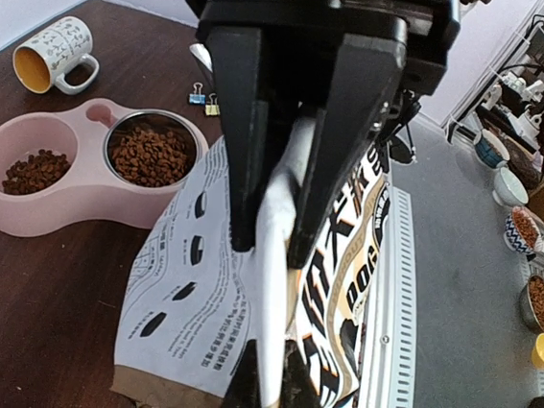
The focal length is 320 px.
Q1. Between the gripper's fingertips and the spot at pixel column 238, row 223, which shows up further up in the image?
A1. the spot at pixel column 238, row 223

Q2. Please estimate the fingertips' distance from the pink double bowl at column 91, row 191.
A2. about 29.1 cm

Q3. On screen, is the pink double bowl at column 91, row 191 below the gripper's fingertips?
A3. no

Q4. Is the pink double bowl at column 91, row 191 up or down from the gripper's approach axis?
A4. down

